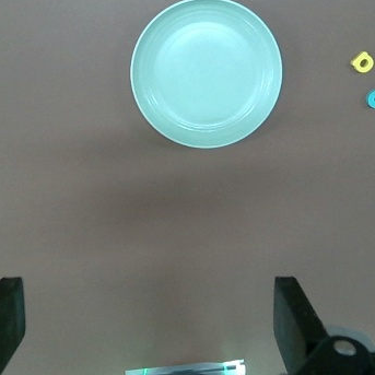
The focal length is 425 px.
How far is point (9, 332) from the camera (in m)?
0.137
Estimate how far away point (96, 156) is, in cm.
60.0
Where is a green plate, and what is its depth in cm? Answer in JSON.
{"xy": [206, 72], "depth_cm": 57.0}
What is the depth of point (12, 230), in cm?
62.4
